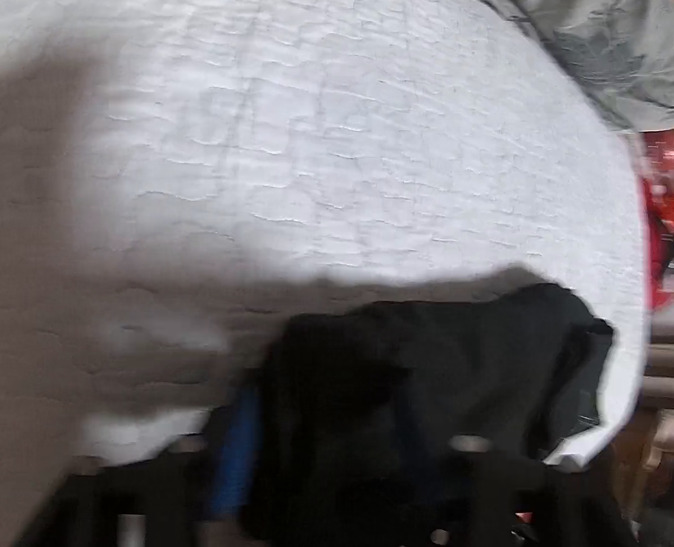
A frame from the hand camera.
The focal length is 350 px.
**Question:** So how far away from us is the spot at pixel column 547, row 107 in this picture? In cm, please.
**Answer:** 28.3

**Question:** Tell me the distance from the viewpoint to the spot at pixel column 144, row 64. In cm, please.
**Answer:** 10.8

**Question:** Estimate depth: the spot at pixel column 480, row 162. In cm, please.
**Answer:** 20.5

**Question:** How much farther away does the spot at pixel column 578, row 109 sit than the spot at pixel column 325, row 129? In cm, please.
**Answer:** 21.1

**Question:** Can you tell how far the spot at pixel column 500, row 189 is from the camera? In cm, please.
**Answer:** 21.5

